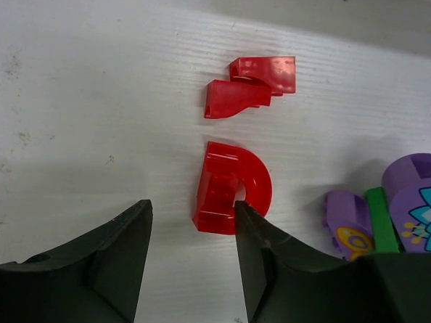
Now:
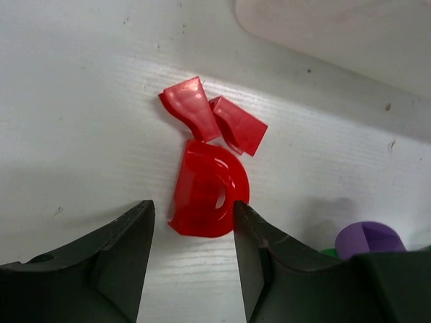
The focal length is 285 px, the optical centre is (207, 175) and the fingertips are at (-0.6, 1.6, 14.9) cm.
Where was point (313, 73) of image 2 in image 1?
[350, 1]
